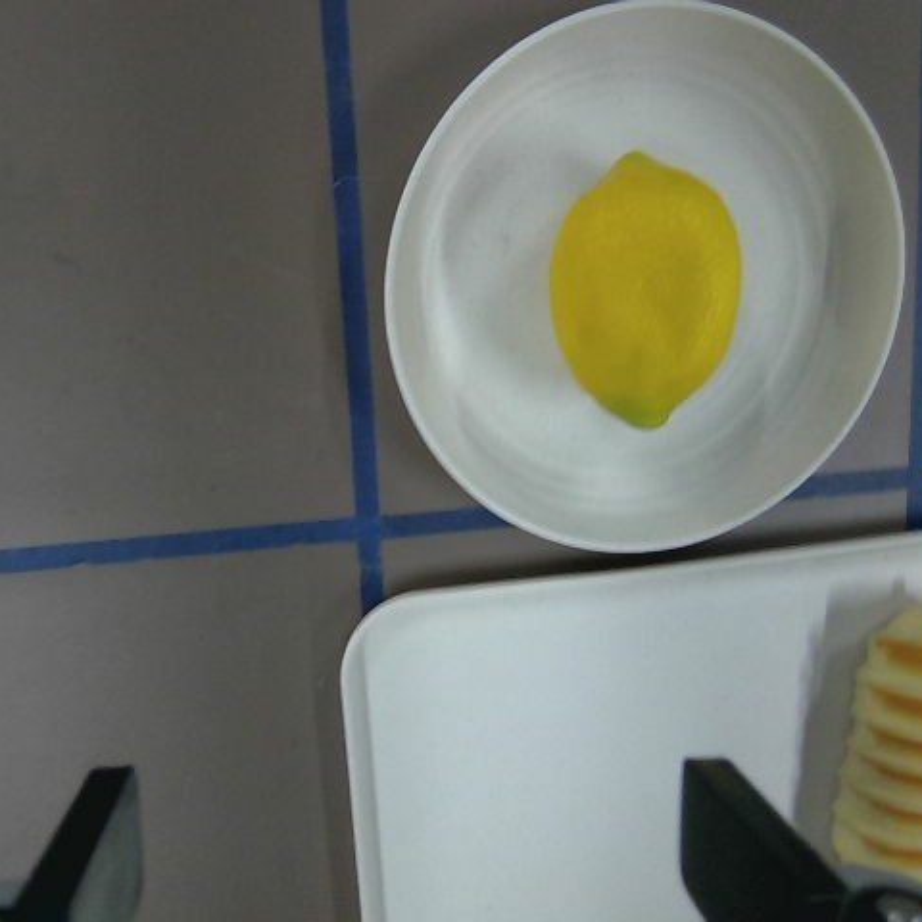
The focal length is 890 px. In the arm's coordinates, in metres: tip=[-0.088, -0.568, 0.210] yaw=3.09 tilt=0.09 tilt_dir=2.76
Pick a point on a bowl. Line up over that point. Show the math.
Bowl: at (703, 87)
Where the gripper would land: (325, 532)
Offset right in the image ≈ 0.145 m
Offset up in the image ≈ 0.170 m
Image right, in the arm's axes = (cos(yaw), sin(yaw)) = (cos(3.09), sin(3.09)) = (-0.999, 0.052)
Image up, in the arm's axes = (-sin(yaw), cos(yaw)) = (-0.052, -0.999)
Move = offset right × image right + offset up × image up = 0.145 × (-0.999, 0.052) + 0.170 × (-0.052, -0.999) = (-0.154, -0.162) m
Goal = tip + move = (-0.088, -0.568) + (-0.154, -0.162) = (-0.242, -0.730) m
Distance to move = √((-0.154)² + (-0.162)²) = 0.224 m
Lined up before the move (within 0.02 m)? 0.224 ≥ 0.02, so no
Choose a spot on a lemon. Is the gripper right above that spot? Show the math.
Lemon: at (644, 283)
Where the gripper would land: (325, 532)
Offset right in the image ≈ 0.103 m
Offset up in the image ≈ 0.094 m
Image right, in the arm's axes = (cos(yaw), sin(yaw)) = (cos(3.09), sin(3.09)) = (-0.999, 0.052)
Image up, in the arm's axes = (-sin(yaw), cos(yaw)) = (-0.052, -0.999)
Move = offset right × image right + offset up × image up = 0.103 × (-0.999, 0.052) + 0.094 × (-0.052, -0.999) = (-0.108, -0.089) m
Goal = tip + move = (-0.088, -0.568) + (-0.108, -0.089) = (-0.196, -0.657) m
Distance to move = √((-0.108)² + (-0.089)²) = 0.140 m
Lined up (within 0.02 m)? 0.140 ≥ 0.02, so no
